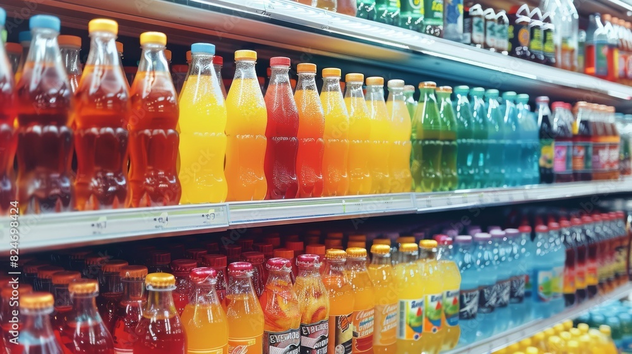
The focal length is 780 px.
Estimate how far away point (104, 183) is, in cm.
103.5
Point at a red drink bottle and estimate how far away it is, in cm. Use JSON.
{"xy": [44, 124], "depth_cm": 98.6}
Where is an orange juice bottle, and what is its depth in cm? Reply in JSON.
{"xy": [202, 131], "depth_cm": 114.4}
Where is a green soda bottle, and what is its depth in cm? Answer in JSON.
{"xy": [426, 141], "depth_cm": 151.2}
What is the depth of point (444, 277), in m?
1.511
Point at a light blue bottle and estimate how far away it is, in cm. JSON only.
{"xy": [467, 289], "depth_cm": 159.9}
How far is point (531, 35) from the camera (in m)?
1.833
